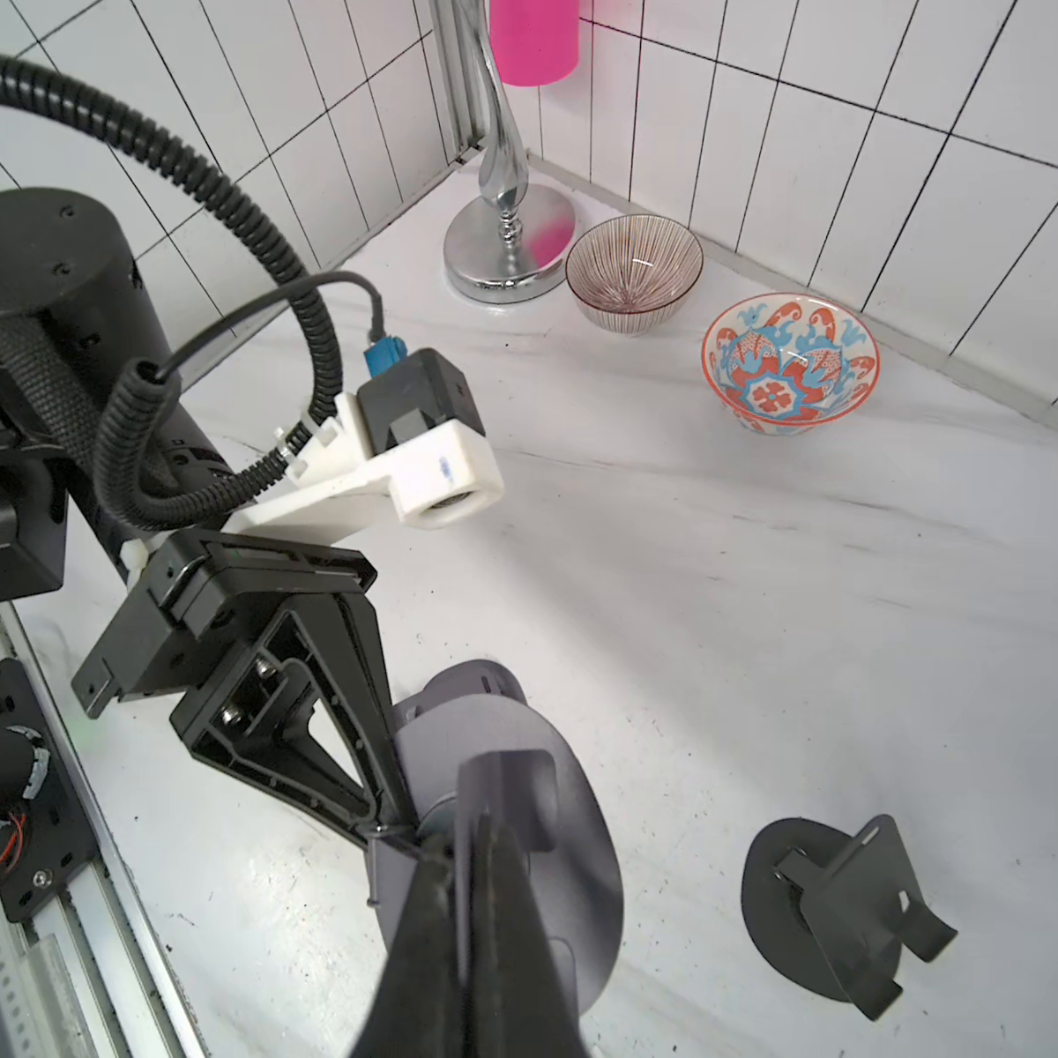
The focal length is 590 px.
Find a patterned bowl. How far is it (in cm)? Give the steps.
Position in the image: (790, 358)
Opposite edges: (764, 294), (817, 425)
Apparent size = √((817 − 764)² + (425 − 294)²) = 141 px
Real size ≈ 10.8 cm
Depth = focal length × real size ÷ apparent size = 590 × 10.8 ÷ 141 = 45.2 cm
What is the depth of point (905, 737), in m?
0.375
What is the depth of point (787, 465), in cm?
47.3
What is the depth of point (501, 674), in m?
0.439
